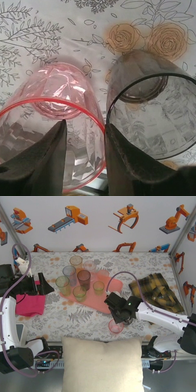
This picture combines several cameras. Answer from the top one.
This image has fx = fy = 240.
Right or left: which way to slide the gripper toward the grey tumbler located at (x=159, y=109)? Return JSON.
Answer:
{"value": "right"}
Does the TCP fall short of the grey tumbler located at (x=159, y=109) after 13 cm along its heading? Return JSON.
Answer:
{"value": false}
